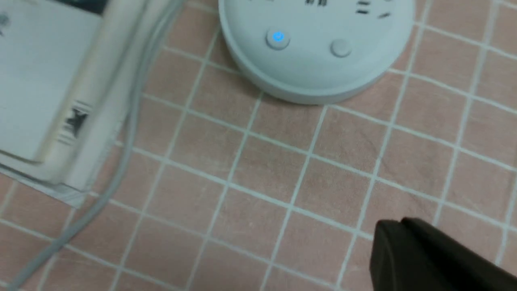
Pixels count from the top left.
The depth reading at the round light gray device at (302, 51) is 24.5cm.
